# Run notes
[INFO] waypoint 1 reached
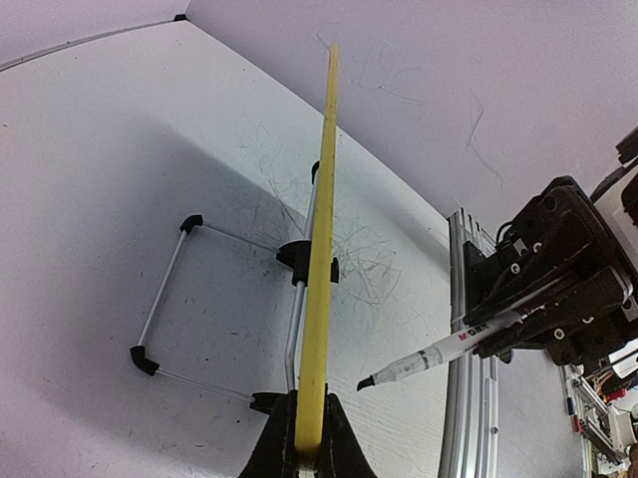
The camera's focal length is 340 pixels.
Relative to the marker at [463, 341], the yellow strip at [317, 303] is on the left in the image.
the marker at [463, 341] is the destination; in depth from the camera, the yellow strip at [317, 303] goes farther
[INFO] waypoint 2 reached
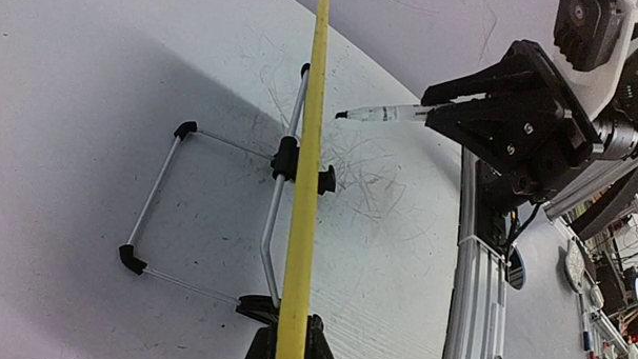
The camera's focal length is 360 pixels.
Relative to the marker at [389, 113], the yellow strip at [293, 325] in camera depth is closer.
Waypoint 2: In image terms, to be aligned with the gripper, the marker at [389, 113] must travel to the left.
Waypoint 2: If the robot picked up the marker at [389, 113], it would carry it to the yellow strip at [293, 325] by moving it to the left in the frame.
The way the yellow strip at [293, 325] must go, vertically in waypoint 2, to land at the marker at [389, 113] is up.
